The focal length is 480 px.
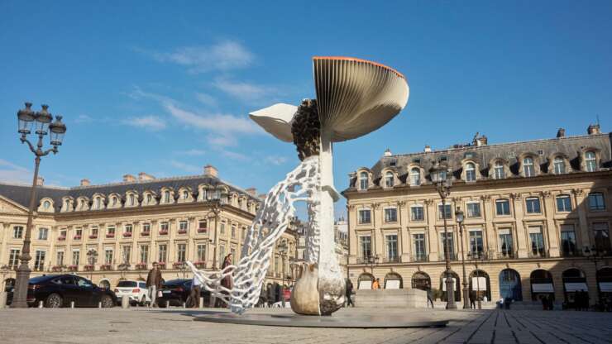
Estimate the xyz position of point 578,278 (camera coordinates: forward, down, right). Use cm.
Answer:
(4269, 953, 2445)

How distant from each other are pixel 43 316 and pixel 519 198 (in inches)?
1769

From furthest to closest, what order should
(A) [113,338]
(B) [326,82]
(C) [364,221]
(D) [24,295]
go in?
(C) [364,221]
(D) [24,295]
(B) [326,82]
(A) [113,338]

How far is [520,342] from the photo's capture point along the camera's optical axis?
5441mm

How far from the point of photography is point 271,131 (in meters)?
11.8

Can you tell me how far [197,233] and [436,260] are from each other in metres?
26.8

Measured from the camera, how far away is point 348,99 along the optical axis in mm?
10141

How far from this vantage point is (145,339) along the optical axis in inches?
193

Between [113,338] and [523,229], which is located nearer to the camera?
[113,338]

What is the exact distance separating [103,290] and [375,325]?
49.5 ft

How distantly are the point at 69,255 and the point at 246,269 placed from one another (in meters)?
59.0

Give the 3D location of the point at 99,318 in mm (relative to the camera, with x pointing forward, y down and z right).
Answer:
(8922, 2752, -3869)

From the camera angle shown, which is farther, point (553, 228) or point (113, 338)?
point (553, 228)

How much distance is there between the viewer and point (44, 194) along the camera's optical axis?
6475 cm

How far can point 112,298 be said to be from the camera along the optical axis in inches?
768

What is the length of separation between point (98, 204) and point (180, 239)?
14.1 metres

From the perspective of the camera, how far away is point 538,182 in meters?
45.9

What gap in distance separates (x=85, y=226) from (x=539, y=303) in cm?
5246

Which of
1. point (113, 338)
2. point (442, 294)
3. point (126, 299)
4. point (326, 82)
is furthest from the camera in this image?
point (442, 294)

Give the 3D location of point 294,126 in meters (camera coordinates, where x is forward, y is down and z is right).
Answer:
(10.88, -1.05, -0.27)

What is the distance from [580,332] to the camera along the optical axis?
756 cm

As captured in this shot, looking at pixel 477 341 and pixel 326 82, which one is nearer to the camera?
pixel 477 341

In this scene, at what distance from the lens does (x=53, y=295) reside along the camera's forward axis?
56.0 feet
